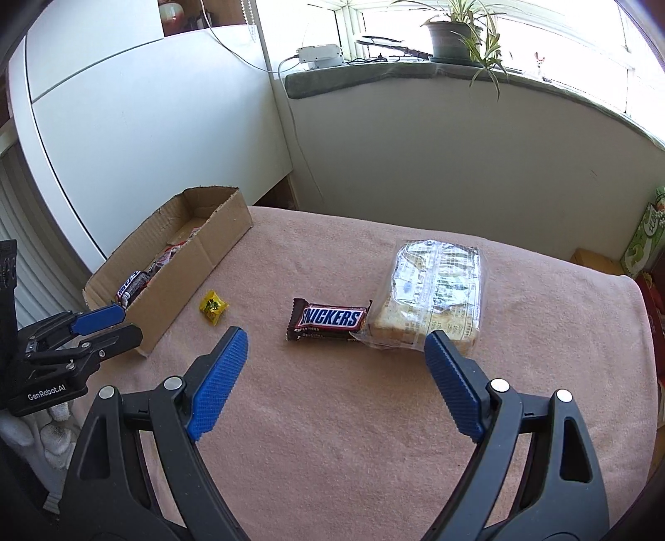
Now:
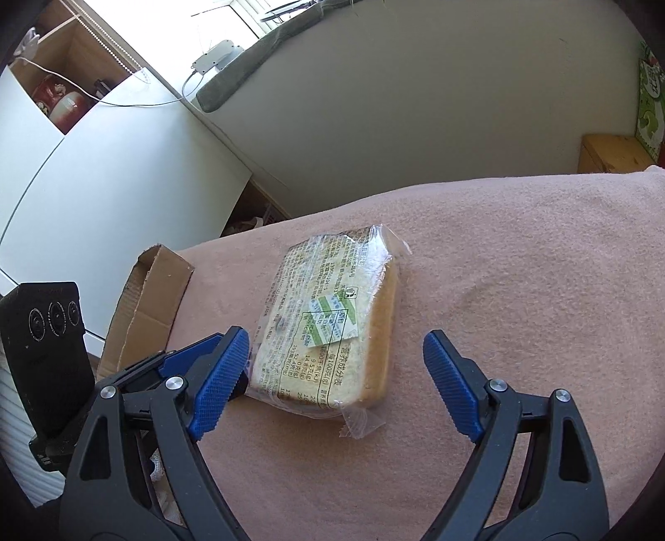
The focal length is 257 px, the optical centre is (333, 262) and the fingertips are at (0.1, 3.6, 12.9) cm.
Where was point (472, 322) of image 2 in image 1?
[515, 319]
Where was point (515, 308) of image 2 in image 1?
[537, 318]
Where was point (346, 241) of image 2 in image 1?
[460, 250]
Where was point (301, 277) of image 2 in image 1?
[427, 261]
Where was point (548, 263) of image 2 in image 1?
[555, 301]
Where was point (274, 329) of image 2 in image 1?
[408, 289]
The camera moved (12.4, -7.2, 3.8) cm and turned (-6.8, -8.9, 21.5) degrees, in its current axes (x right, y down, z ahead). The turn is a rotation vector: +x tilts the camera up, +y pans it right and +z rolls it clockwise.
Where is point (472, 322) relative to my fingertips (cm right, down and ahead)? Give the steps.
In image 1: (515, 319)
Lens distortion: too large to triangulate
Depth ≈ 12.3 cm
Right of the camera ≈ 7.6 cm
Down from the camera ≈ 3.2 cm
Offset = (right, down, depth) − fingertips = (7.6, 3.2, 12.3) − (0.1, 3.6, 12.9) = (7.5, -0.4, -0.6) cm
Would closing now pinch that exact spot? no
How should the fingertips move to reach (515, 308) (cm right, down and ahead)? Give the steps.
In image 1: (537, 318)
Lens distortion: too large to triangulate
Depth ≈ 11.2 cm
Right of the camera ≈ 9.9 cm
Down from the camera ≈ 2.5 cm
Offset = (right, down, depth) − fingertips = (9.9, 2.5, 11.2) − (0.1, 3.6, 12.9) = (9.8, -1.1, -1.7) cm
Would closing now pinch that exact spot? no
